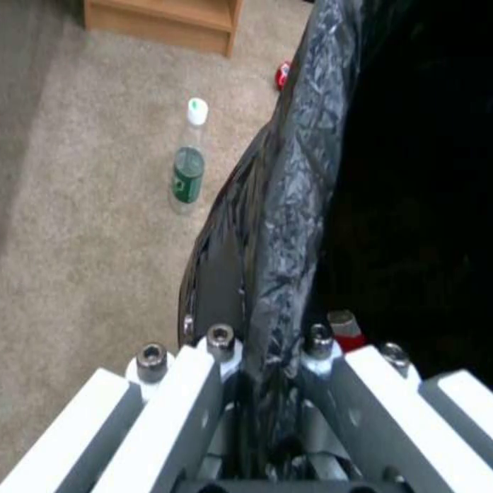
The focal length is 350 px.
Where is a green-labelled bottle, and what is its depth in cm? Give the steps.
Location: (188, 166)
Edge pixels: (176, 153), (204, 158)
Span in the image = √((204 - 176)² + (158 - 153)²) = 28 px
True span ≈ 5.2 cm
Distance from the camera = focal length · true span / span in the image = 350 · 5.2 / 28 = 65.0 cm
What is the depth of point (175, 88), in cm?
85.7
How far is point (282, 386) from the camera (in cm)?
8.7
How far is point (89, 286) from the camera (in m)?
0.564
